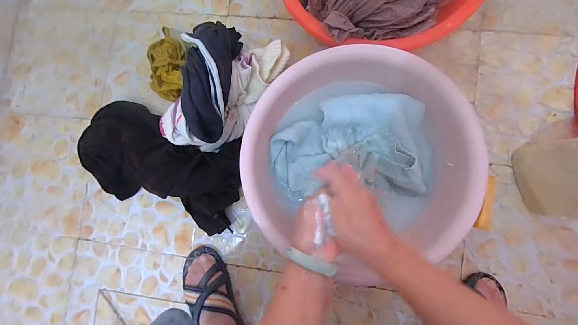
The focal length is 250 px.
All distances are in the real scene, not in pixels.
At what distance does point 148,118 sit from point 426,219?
24.42 inches

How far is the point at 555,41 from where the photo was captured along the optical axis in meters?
0.529

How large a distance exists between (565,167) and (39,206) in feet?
3.677

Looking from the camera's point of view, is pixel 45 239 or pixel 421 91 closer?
pixel 421 91

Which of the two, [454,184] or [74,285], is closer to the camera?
[454,184]

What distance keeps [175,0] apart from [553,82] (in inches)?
34.93

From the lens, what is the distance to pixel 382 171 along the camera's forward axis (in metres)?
0.473

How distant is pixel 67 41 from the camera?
659mm

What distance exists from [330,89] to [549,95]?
0.468 metres

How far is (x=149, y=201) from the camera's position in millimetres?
609

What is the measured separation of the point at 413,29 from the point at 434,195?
310mm

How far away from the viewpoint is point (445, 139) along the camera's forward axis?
0.450 metres

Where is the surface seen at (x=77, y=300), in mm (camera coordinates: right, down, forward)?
(-513, 335, 605)

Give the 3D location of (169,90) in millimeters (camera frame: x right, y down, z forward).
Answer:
(-266, -159, 556)

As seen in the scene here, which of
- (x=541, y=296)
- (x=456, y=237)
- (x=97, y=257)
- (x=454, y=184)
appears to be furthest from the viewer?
(x=97, y=257)

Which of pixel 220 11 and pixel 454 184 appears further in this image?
pixel 220 11

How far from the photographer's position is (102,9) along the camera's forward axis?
65.3cm

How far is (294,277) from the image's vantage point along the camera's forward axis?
296mm

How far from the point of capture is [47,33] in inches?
26.35

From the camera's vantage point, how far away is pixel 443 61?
22.34 inches

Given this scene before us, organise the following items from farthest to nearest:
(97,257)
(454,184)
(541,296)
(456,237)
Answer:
(97,257) > (541,296) > (454,184) > (456,237)

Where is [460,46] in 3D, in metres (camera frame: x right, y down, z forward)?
(0.383, -0.257, 0.557)

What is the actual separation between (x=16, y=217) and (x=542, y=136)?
4.064ft
